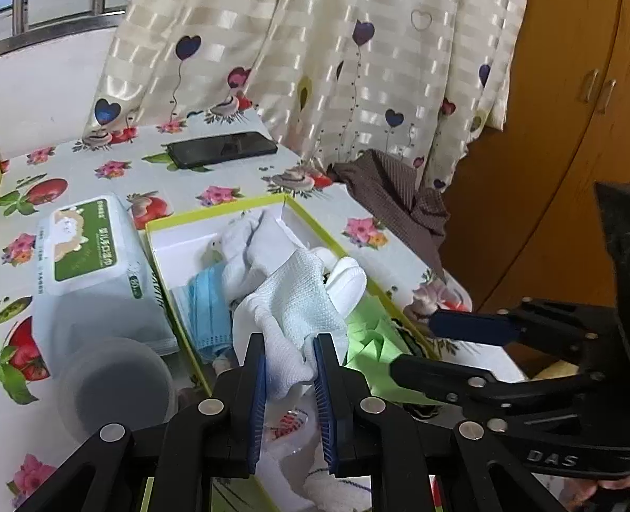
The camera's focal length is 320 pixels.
Euclidean pixel [164, 397]–pixel [380, 44] (centimetres) ... 75.9
distance from pixel [547, 179] to pixel [161, 437] (centimetres) ... 97.8
pixel [386, 455] depth from viewpoint (centimetres) ... 6.1
camera depth of pixel [316, 29] (centimetres) ... 51.0
